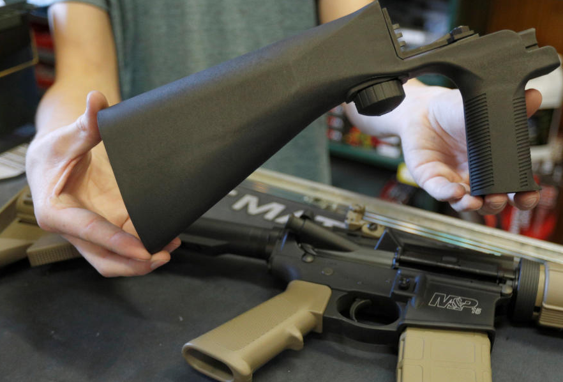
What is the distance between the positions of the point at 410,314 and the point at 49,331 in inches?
16.2

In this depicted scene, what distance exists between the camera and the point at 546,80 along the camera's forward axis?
50.5 inches

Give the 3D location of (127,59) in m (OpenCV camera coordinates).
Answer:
(-0.26, -0.22, 0.89)

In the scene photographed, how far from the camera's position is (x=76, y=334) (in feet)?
1.98

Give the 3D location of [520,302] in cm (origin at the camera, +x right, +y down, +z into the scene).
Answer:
(27, 12, 58)

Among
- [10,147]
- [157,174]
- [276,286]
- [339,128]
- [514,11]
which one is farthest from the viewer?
[339,128]

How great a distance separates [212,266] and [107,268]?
0.19 meters

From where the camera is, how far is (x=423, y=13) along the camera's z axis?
1.38m

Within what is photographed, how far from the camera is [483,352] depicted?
21.1 inches

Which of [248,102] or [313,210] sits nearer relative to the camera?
[248,102]

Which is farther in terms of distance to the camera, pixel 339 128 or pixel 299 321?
pixel 339 128

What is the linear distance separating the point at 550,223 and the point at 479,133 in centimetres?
107

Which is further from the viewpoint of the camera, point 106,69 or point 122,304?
point 106,69

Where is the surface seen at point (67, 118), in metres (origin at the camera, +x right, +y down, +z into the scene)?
(-0.27, -0.09, 0.67)

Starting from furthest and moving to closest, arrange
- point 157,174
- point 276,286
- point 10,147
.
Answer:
point 10,147, point 276,286, point 157,174

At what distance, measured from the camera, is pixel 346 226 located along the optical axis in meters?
0.70

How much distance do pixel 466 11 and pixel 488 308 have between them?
101cm

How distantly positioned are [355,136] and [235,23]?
0.85 meters

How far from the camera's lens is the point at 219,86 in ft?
1.54

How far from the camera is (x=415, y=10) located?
4.57 feet

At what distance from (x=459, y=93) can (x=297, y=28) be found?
393mm

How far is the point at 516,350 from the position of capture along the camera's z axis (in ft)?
1.92

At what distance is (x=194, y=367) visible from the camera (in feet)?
1.79
